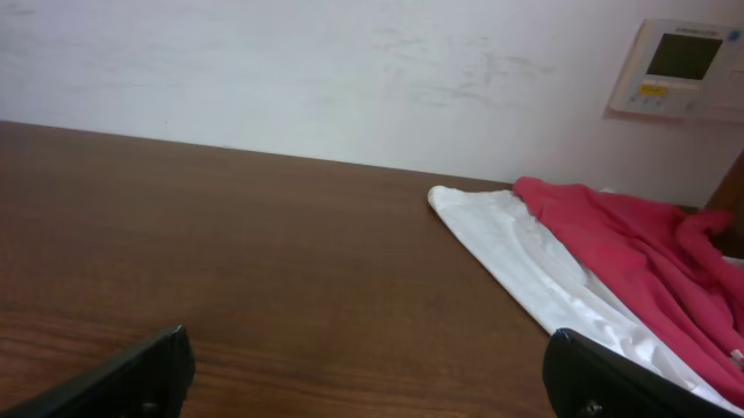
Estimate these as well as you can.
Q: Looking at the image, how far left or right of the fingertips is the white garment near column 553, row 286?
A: Right by 19.0 cm
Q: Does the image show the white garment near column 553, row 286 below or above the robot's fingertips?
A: Above
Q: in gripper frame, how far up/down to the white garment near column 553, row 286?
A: Down by 16.4 cm
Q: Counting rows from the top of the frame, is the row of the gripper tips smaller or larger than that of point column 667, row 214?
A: Larger
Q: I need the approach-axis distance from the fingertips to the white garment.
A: 24.9 cm
